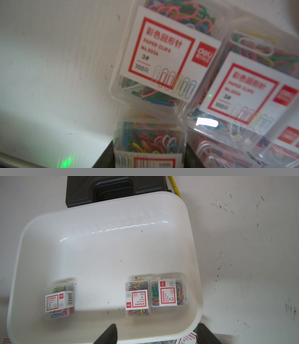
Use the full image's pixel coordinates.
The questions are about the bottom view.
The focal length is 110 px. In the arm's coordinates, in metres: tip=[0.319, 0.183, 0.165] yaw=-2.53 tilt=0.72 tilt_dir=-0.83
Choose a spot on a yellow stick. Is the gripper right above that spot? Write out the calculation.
Yellow stick: pixel (173, 182)
Where the gripper would land: (163, 311)
Error right in the image ≈ 0.028 m
Error up in the image ≈ 0.305 m
Image right, in the arm's axes = (cos(yaw), sin(yaw)) = (cos(-2.53), sin(-2.53)) = (-0.819, -0.574)
Image up, in the arm's axes = (-sin(yaw), cos(yaw)) = (0.574, -0.819)
Move = error right * image right + error up * image up = 0.028 * (-0.819, -0.574) + 0.305 * (0.574, -0.819) = (0.152, -0.266) m
Target = tip + move = (0.319, 0.183) + (0.152, -0.266) = (0.471, -0.083) m
Length of the move = sqrt(0.152^2 + (-0.266)^2) = 0.306 m
Lined up (within 0.02 m)? 0.306 >= 0.02, so no
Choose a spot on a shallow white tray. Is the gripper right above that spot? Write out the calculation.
Shallow white tray: pixel (97, 248)
Where the gripper would land: (163, 311)
Error right in the image ≈ -0.170 m
Error up in the image ≈ 0.141 m
Image right, in the arm's axes = (cos(yaw), sin(yaw)) = (cos(-2.53), sin(-2.53)) = (-0.819, -0.574)
Image up, in the arm's axes = (-sin(yaw), cos(yaw)) = (0.574, -0.819)
Move = error right * image right + error up * image up = -0.170 * (-0.819, -0.574) + 0.141 * (0.574, -0.819) = (0.220, -0.018) m
Target = tip + move = (0.319, 0.183) + (0.220, -0.018) = (0.539, 0.165) m
Length of the move = sqrt(0.220^2 + (-0.018)^2) = 0.221 m
Lined up (within 0.02 m)? 0.221 >= 0.02, so no
